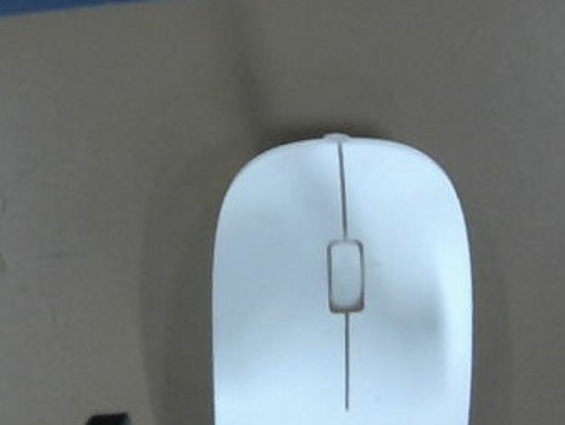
1. how far away is the spot at x=460, y=50 from the camera in this shot
Measure in meters.
That's 0.172 metres.
2. Could you estimate how far the spot at x=179, y=40 is from the camera? Measure in meters.
I'd estimate 0.167 metres.
3. Determine the distance from the spot at x=502, y=257 to the spot at x=460, y=50. Measure in meters.
0.054 metres
4. Depth reading at the spot at x=30, y=49? Measure in meters.
Roughly 0.166 metres from the viewpoint.
5. How far off is the spot at x=434, y=180 from whoever took this picture? Measure in meters.
I'd estimate 0.170 metres.
